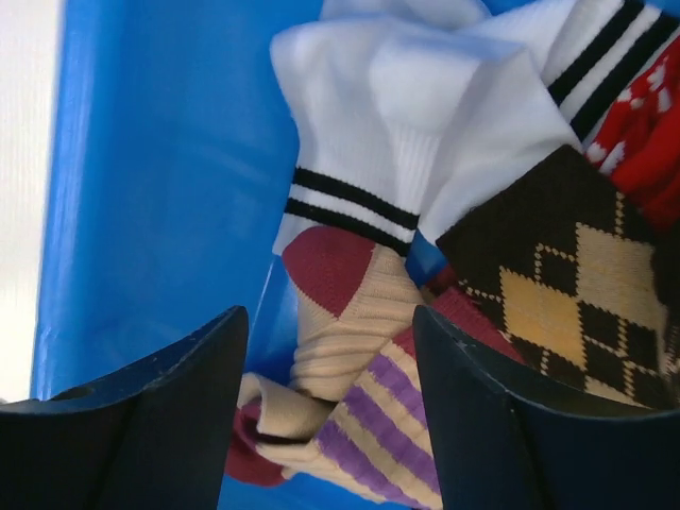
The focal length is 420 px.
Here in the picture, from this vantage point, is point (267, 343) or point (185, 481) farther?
point (267, 343)

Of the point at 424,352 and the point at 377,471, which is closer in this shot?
the point at 424,352

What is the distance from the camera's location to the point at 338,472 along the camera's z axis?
0.654ft

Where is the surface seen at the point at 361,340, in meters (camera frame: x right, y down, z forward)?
(0.011, 0.042, 0.213)

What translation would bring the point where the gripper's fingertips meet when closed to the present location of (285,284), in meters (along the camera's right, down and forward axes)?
(-0.029, -0.005, 0.097)

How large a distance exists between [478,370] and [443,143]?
11.8cm

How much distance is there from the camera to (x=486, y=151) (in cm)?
18.8

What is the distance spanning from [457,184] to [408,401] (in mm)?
108

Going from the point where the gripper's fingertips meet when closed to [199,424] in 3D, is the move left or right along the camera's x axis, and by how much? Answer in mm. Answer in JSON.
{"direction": "left", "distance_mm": 30}

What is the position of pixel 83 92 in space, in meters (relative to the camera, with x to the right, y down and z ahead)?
(-0.066, -0.043, 0.106)

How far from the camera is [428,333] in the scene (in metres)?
0.127

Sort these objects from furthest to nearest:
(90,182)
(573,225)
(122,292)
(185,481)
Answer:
(573,225) → (122,292) → (90,182) → (185,481)

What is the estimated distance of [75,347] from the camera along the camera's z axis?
13.8cm

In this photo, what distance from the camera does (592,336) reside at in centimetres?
17.7

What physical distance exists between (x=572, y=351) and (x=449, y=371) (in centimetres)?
11.2

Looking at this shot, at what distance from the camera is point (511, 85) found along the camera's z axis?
171 mm

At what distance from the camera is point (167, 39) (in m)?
0.120

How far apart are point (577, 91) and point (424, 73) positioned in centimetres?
7.6

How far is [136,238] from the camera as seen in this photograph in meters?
0.144

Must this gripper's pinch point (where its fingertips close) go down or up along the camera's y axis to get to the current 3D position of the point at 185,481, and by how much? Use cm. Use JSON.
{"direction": "down", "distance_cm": 2.8}

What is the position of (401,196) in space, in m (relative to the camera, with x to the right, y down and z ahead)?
(0.030, -0.030, 0.202)

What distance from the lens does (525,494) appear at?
6.5 cm

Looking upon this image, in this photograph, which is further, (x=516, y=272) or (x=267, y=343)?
(x=267, y=343)

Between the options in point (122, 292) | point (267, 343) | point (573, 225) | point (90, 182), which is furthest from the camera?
point (267, 343)

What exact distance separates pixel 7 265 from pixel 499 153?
0.333 meters

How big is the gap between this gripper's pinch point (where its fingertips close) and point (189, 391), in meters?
0.066

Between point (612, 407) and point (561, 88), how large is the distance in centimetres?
15.7
